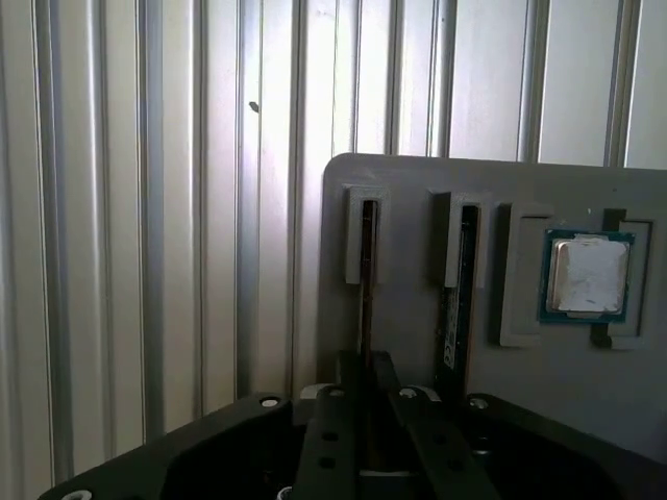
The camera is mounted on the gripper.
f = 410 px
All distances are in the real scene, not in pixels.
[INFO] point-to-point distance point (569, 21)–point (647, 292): 117 millimeters
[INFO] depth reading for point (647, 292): 166 millimeters
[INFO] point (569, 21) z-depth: 170 millimeters
